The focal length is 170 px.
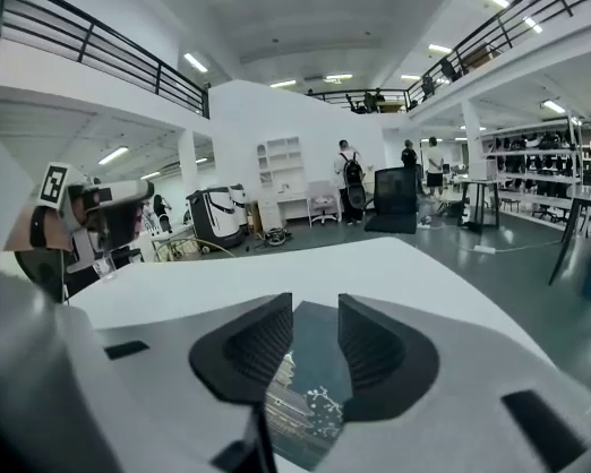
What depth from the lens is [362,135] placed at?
3138 millimetres

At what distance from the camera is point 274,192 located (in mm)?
3687

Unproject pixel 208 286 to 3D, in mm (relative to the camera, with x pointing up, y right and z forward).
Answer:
(-149, -249, 470)

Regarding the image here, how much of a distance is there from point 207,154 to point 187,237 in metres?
3.90

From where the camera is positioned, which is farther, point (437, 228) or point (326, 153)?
point (326, 153)

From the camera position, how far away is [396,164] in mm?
5296

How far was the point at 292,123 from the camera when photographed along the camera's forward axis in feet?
10.51

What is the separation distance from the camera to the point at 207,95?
125.52 inches

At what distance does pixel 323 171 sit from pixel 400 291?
3523 mm

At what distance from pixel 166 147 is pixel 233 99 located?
229.2 cm

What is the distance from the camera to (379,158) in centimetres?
325.4

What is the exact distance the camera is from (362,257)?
1.528 ft

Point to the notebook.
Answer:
(319, 379)

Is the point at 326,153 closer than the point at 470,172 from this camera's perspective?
No

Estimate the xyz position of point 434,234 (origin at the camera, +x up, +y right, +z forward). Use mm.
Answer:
(-39, 2084, 2107)

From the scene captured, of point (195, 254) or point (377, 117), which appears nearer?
point (195, 254)

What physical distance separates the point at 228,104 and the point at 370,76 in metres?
6.96

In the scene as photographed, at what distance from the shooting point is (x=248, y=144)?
342.7 centimetres
